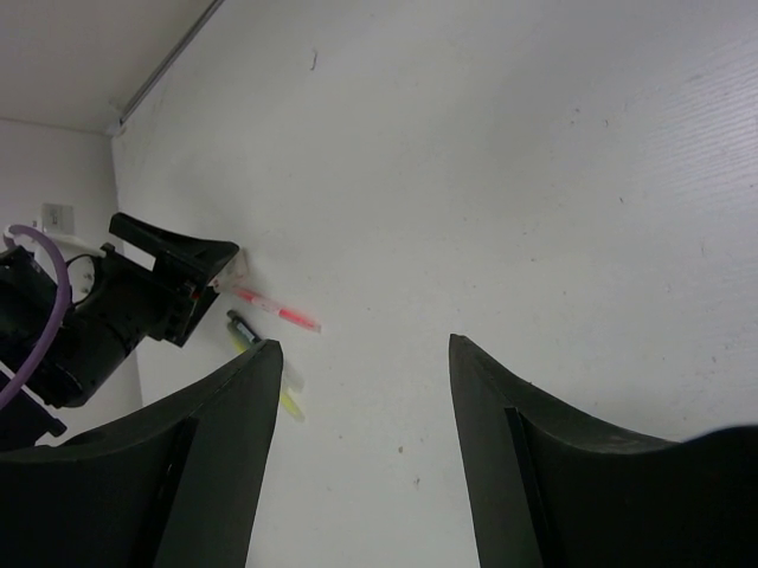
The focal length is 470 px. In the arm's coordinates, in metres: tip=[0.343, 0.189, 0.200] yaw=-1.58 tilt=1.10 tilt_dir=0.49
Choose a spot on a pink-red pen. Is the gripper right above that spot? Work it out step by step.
Pink-red pen: pixel (275, 311)
Spot straight below the gripper: (576, 323)
Offset right in the picture ≈ -0.297 m
Offset up in the picture ≈ 0.005 m
Picture right, in the arm's axes = (cos(yaw), sin(yaw)) = (cos(-1.58), sin(-1.58)) = (-0.009, -1.000)
Picture up, in the arm's axes = (-sin(yaw), cos(yaw)) = (1.000, -0.009)
Move = offset right × picture right + offset up × picture up = -0.297 × (-0.009, -1.000) + 0.005 × (1.000, -0.009) = (0.008, 0.297) m
New position = tip + move = (0.343, 0.189) + (0.008, 0.297) = (0.351, 0.486) m
Distance to move = √(0.008² + 0.297²) = 0.297 m
Lined up (within 0.02 m)? 0.297 ≥ 0.02, so no
